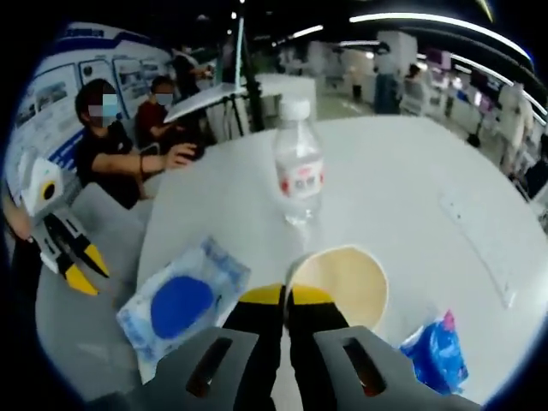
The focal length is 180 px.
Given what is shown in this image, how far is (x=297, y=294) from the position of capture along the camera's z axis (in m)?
0.088

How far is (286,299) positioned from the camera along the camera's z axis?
0.298 feet

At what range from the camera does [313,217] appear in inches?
10.62

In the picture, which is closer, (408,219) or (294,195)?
(294,195)

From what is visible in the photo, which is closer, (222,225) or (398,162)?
(222,225)

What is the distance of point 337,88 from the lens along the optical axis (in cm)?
366.7

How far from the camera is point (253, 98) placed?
1.987 ft

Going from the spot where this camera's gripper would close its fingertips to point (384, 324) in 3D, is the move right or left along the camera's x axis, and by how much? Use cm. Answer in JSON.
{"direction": "right", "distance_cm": 10.6}

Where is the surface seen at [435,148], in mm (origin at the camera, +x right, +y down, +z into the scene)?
(497, -185, 418)

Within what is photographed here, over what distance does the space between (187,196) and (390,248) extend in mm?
388

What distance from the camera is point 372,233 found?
24.5 cm

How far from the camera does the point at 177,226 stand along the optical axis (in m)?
0.293

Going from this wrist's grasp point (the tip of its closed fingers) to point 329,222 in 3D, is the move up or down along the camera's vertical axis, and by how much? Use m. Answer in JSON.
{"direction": "up", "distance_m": 0.029}

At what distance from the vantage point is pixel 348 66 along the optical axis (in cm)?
314.4

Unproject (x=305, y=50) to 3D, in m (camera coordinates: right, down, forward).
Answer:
(0.542, -3.883, 3.296)

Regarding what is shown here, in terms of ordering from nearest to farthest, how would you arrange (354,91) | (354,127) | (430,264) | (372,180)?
1. (430,264)
2. (372,180)
3. (354,127)
4. (354,91)

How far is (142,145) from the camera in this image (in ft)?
4.564

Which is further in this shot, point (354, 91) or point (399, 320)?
point (354, 91)

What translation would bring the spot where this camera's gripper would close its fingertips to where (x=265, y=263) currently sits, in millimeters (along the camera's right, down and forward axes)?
(-36, 22, 104)

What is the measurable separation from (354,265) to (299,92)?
1.985m

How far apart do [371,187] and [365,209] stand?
0.200 ft

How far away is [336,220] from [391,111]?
11.209 feet

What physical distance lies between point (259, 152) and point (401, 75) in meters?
3.325

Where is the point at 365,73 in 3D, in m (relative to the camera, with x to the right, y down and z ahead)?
(1.801, -2.915, 2.931)

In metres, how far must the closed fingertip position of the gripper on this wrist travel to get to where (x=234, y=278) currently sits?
0.106

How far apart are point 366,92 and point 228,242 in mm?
4281

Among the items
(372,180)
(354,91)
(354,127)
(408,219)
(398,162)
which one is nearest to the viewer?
(408,219)
